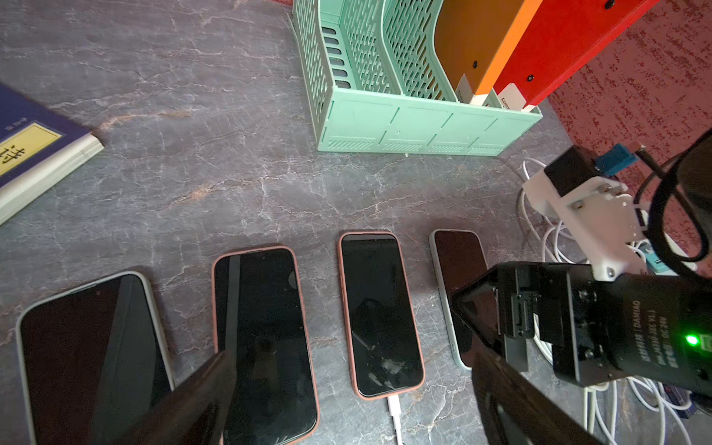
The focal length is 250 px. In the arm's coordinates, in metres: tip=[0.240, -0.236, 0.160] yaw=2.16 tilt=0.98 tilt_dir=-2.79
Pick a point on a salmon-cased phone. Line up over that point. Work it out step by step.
Salmon-cased phone: at (266, 327)
Going straight down, the gripper lands at: (299, 359)
Gap right in the image ≈ -0.030 m
Gap up in the image ≈ 0.023 m
Image right, in the arm's axes = (cos(yaw), sin(yaw)) = (cos(2.16), sin(2.16)) = (-0.556, 0.831)
Image up, in the arm's axes = (-sin(yaw), cos(yaw)) = (-0.831, -0.556)
Move = gap right · image right + gap up · image up = -0.030 · (-0.556, 0.831) + 0.023 · (-0.831, -0.556) = (-0.002, -0.038) m
Target = tip + move = (0.240, -0.236) + (-0.002, -0.038) = (0.238, -0.274) m
Length of the move = √((-0.002)² + (-0.038)²) = 0.038 m
Lined up to begin with (within 0.02 m)? 0.038 ≥ 0.02, so no
